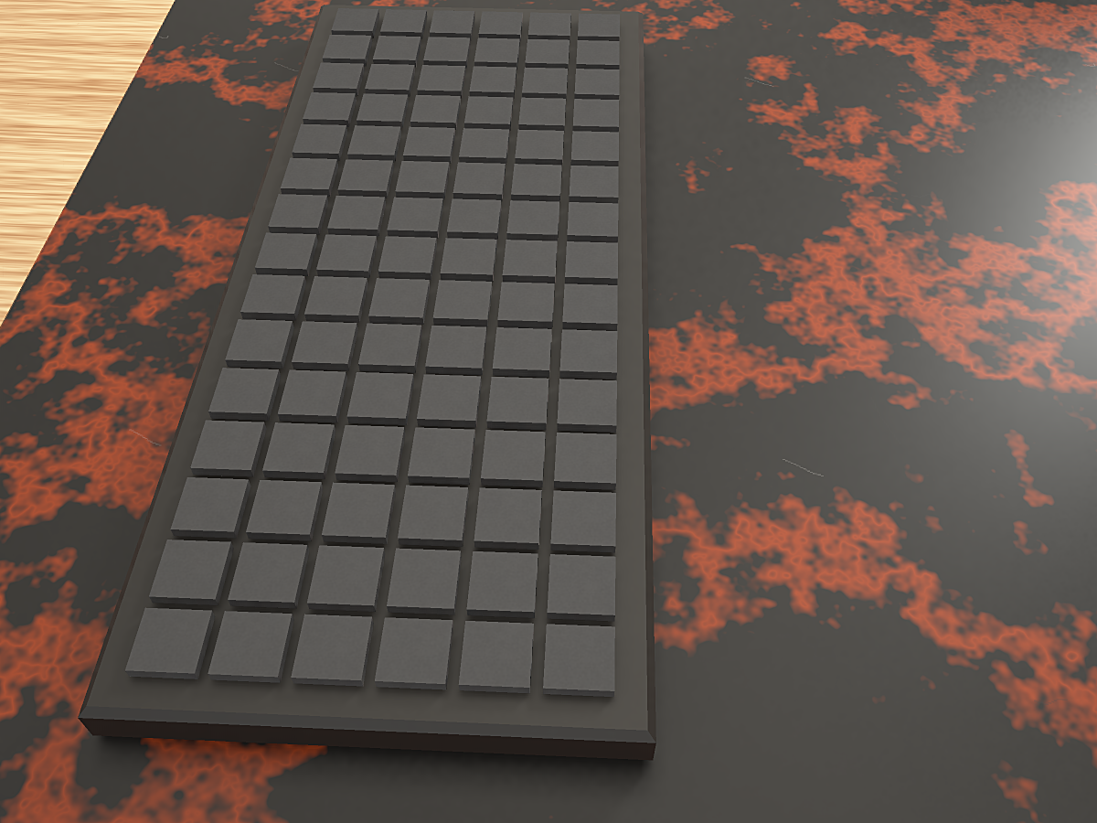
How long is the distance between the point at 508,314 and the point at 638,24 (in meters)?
0.168

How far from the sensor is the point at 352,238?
0.334 metres

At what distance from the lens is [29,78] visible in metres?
1.629

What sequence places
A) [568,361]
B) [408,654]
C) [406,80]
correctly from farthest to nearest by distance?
[406,80], [568,361], [408,654]

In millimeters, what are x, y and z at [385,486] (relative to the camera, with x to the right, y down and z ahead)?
(-42, 19, 273)

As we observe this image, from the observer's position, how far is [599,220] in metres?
0.338

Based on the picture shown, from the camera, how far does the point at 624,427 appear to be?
28.9 centimetres

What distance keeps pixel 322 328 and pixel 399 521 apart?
71mm

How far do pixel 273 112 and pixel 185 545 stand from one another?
8.08 inches

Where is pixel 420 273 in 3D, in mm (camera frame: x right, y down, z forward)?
(-39, -42, 324)

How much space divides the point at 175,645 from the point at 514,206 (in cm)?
17.2

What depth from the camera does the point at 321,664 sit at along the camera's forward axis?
0.242 m

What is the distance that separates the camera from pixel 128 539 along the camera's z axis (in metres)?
0.283

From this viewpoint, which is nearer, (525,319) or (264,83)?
(525,319)

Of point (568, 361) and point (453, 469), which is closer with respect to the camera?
point (453, 469)

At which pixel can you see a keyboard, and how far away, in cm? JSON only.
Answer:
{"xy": [418, 413], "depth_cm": 28.8}

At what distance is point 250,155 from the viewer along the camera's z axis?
388 mm

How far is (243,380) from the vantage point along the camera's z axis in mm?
296
